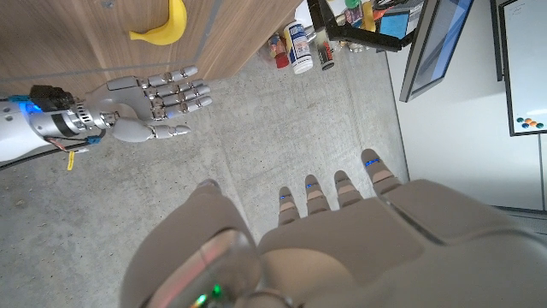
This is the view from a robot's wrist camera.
Looking through the camera, the spot at pixel (462, 153) is about 69 in away.
Looking at the spot at pixel (238, 143) and the spot at pixel (431, 172), what sits nearer the lens is the spot at pixel (238, 143).
Ranking the spot at pixel (102, 194) and the spot at pixel (251, 204) by depth, the farther comes out as the spot at pixel (251, 204).
The direct distance between the spot at pixel (128, 83) and the spot at pixel (372, 109) works out to 74 in.
Depth comparison of the spot at pixel (372, 109) and the spot at pixel (128, 83): the farther is the spot at pixel (372, 109).
